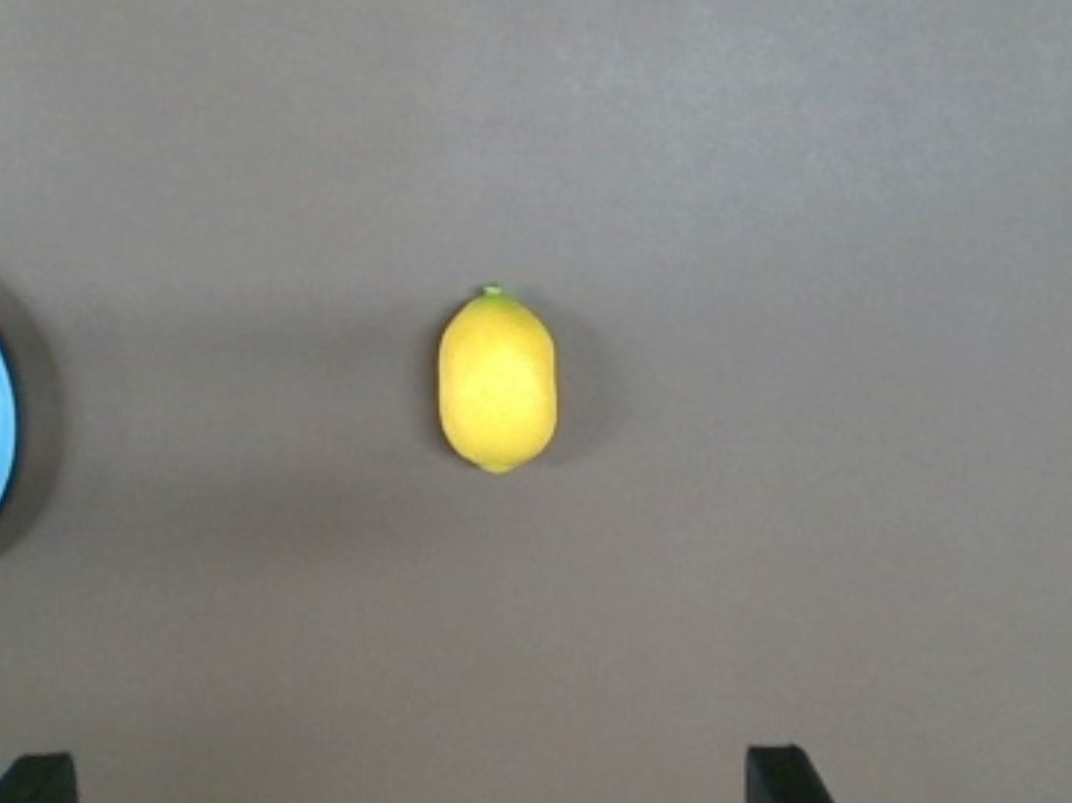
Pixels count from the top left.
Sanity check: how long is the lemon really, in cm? Looks like 9.4 cm.
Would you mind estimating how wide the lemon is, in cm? Just about 5.5 cm.
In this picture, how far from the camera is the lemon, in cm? I'd estimate 53.9 cm.
